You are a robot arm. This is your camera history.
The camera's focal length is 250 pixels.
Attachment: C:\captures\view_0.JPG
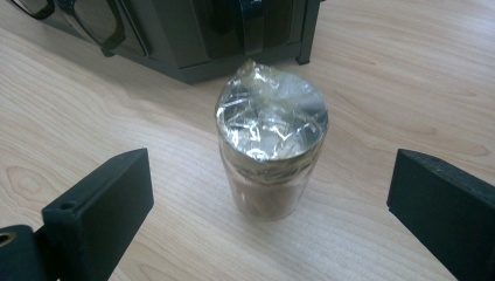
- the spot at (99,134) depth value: 24 cm
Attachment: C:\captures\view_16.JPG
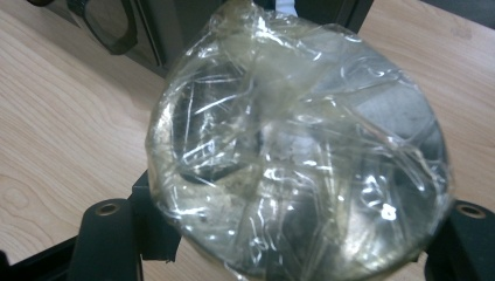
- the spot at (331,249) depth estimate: 6 cm
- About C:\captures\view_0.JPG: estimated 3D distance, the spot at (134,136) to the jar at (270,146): 17 cm
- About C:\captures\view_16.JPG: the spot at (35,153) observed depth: 21 cm
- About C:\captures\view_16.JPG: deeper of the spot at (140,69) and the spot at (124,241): the spot at (140,69)
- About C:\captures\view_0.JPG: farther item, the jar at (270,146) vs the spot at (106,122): the spot at (106,122)
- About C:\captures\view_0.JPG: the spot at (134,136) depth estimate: 24 cm
